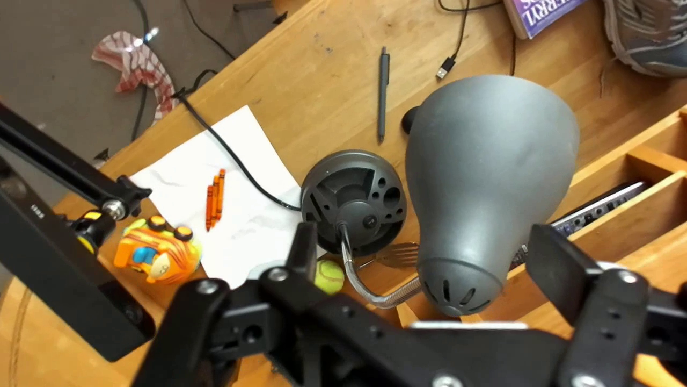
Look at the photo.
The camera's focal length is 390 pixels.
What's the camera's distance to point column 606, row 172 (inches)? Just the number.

19.3

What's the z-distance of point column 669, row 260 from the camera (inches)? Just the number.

11.3

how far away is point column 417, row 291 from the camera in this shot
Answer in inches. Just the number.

14.0

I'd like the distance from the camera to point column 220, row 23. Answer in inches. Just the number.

47.3

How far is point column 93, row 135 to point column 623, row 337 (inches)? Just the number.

59.6

